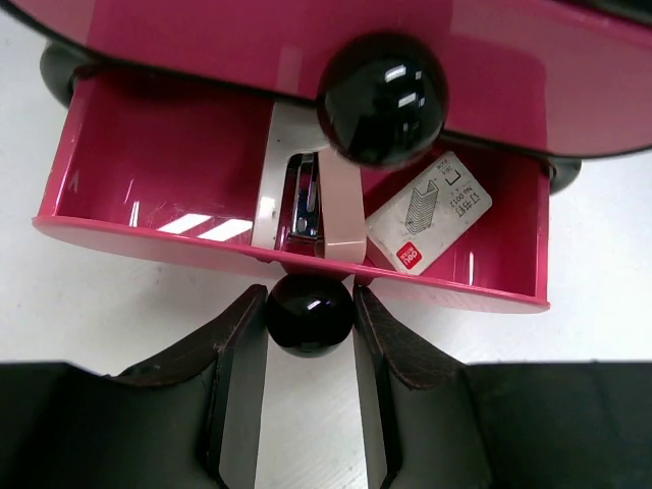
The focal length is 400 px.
**Give the range difference of the stapler at pixel [306, 204] relative to the surface at [214, 70].**
2.7 cm

**How far back from the lens is the surface at [323, 370]?**
22.2 cm

**Is the surface at [50, 51] farther from the camera than the surface at [437, 299]? (Y/N)**
N

